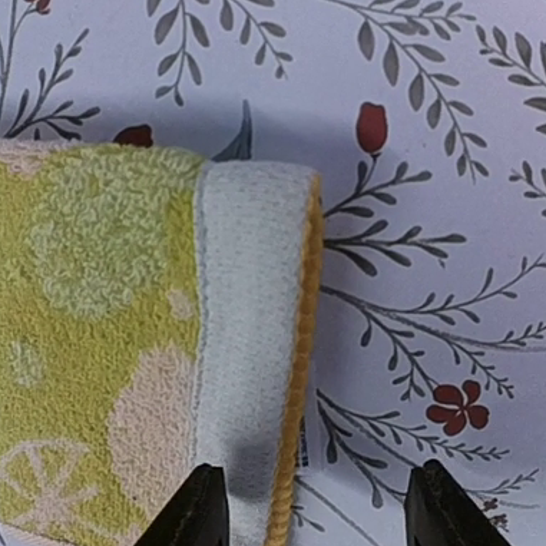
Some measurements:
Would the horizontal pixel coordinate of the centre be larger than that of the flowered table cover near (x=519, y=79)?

No.

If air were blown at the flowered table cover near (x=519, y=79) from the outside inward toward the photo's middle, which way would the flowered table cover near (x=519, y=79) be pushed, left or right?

Left.

